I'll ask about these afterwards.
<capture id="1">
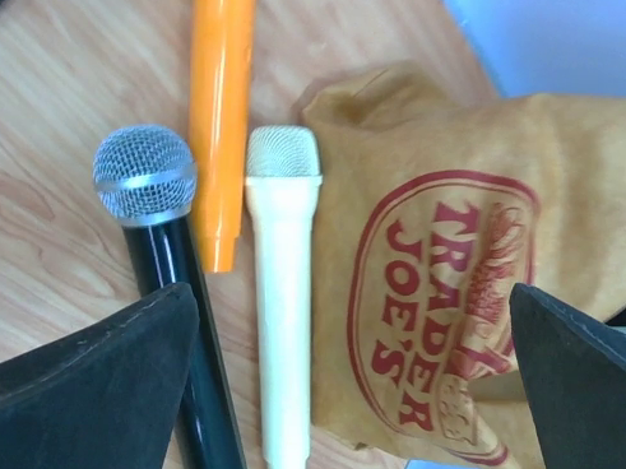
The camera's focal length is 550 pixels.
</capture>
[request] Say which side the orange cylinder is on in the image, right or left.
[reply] Left.
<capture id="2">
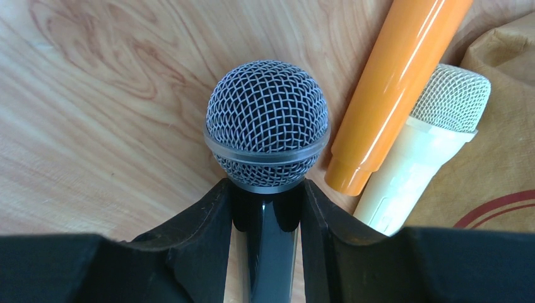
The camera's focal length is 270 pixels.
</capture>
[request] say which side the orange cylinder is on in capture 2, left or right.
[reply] Right.
